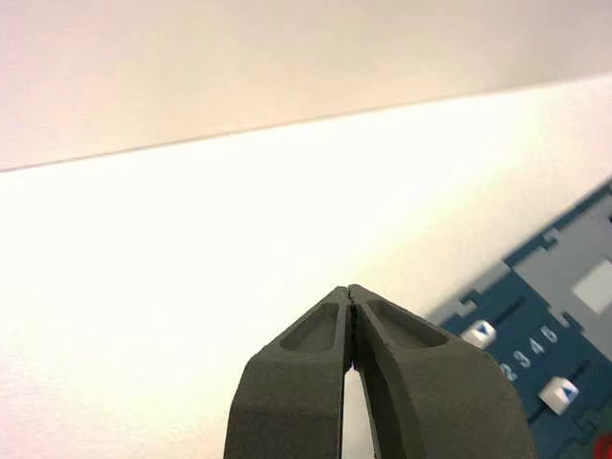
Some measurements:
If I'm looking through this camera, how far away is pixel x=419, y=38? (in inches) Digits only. 18.4
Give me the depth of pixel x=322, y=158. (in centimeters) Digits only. 48.8
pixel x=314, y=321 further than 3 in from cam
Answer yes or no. Yes.
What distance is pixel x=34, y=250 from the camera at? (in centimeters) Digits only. 40.7
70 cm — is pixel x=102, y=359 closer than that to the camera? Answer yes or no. Yes.
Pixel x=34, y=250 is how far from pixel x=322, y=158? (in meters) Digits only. 0.311
